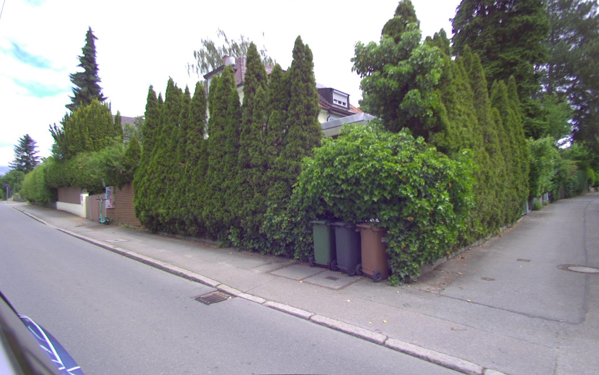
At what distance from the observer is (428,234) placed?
492 cm

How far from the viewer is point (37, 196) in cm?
2690

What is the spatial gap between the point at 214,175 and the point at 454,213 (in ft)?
18.5

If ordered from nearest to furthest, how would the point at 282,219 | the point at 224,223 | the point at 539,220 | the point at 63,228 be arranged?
the point at 282,219 < the point at 224,223 < the point at 539,220 < the point at 63,228

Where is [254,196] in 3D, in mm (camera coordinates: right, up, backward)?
(-939, -230, -7297)

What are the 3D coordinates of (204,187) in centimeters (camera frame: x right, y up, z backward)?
(-252, -4, -865)

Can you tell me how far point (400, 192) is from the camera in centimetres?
475

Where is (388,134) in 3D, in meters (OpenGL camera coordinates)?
(1.53, 0.82, -5.08)

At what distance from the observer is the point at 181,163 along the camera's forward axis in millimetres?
9583

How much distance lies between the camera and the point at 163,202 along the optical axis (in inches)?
398

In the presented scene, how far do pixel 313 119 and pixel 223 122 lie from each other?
2.78 metres

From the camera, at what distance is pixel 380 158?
479cm

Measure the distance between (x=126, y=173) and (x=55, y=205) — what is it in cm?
1788

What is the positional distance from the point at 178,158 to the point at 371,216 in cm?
674

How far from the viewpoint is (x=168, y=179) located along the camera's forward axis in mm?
10100

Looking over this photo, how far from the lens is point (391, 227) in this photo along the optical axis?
507 centimetres

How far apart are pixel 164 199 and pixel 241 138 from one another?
3.86 m

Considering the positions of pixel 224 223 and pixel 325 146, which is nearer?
pixel 325 146

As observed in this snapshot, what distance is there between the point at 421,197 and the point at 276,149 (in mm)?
3348

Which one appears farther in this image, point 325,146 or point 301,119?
point 301,119

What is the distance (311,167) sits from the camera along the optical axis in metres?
5.57

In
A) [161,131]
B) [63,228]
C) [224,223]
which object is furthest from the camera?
[63,228]

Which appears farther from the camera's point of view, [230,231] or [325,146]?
[230,231]
